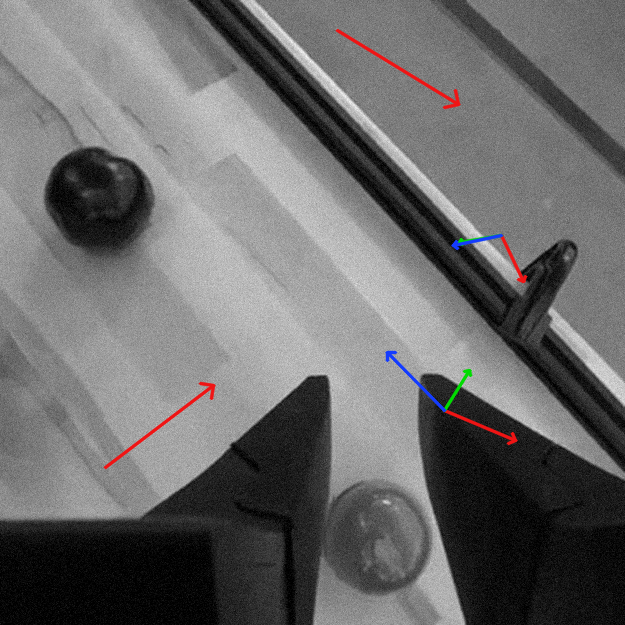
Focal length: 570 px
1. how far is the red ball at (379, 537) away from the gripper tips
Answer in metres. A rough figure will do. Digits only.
0.19
